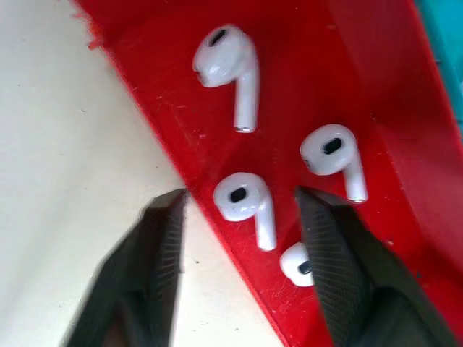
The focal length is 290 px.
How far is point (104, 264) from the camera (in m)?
0.069
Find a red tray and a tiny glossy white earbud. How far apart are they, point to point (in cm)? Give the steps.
Red tray: at (349, 63), depth ≈ 10.3 cm
Tiny glossy white earbud: at (328, 150), depth ≈ 10.2 cm
Gap across the image ≈ 3.3 cm
Depth gap = 10.3 − 10.2 = 0.1 cm
Total distance = √(gap across the image² + depth gap²) = √(3.3² + 0.1²) = 3.3 cm
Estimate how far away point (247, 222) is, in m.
0.114
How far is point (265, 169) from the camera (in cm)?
11.1
